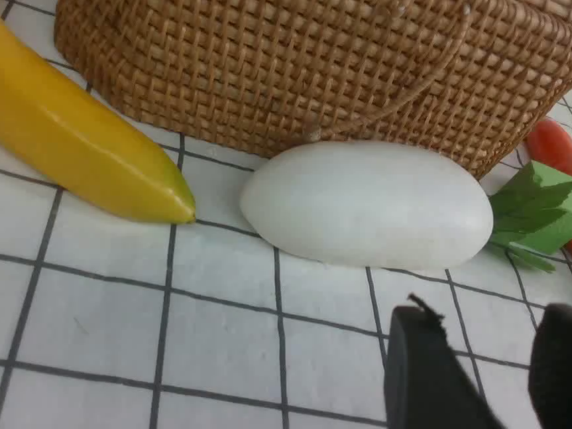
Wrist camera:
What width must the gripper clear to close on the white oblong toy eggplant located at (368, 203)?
~58 mm.
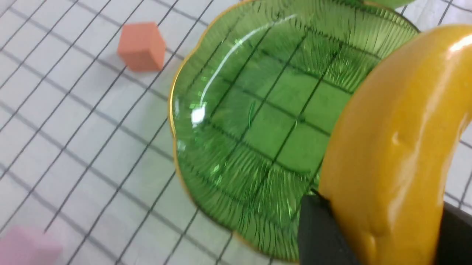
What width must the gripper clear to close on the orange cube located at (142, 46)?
~51 mm.
